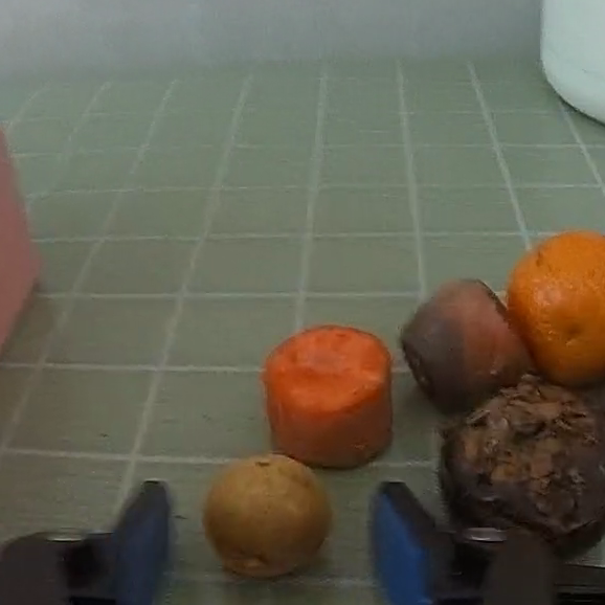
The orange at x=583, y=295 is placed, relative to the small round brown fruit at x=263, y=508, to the right in this shot.
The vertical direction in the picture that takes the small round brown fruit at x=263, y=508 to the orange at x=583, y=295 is up.
